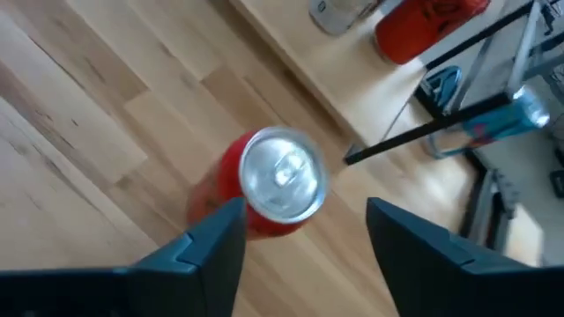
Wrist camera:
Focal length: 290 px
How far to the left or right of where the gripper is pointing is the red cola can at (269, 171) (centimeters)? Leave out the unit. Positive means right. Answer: -2.0
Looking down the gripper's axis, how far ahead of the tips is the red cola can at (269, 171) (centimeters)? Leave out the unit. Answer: 4.7
